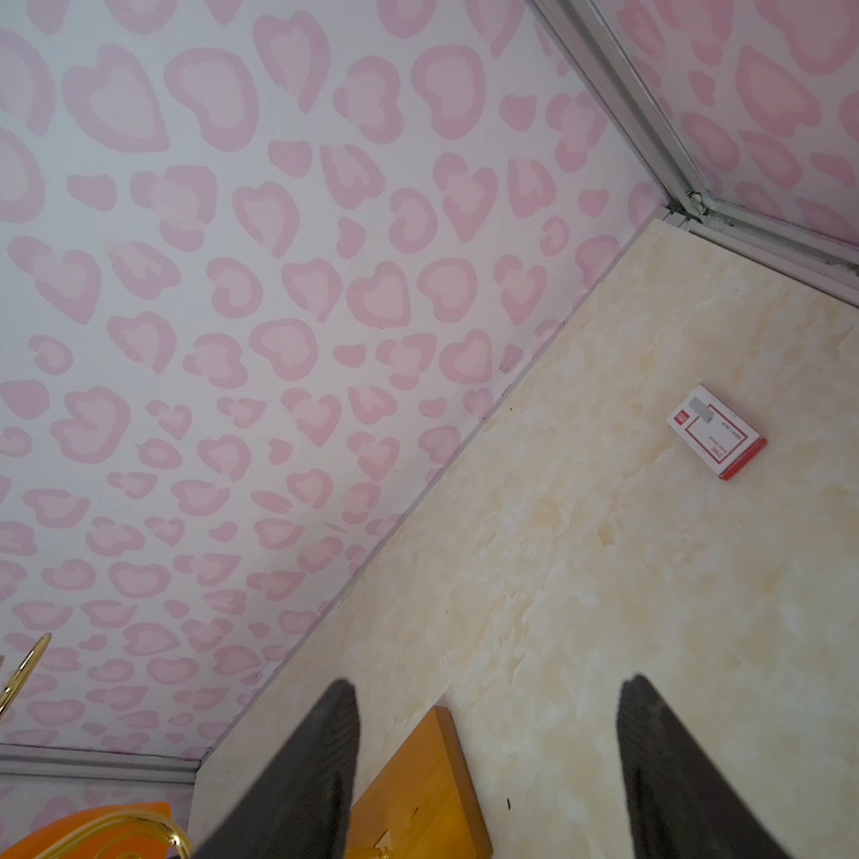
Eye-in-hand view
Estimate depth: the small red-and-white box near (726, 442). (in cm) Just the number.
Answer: 35.8
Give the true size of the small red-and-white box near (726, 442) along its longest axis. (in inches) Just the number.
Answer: 2.7
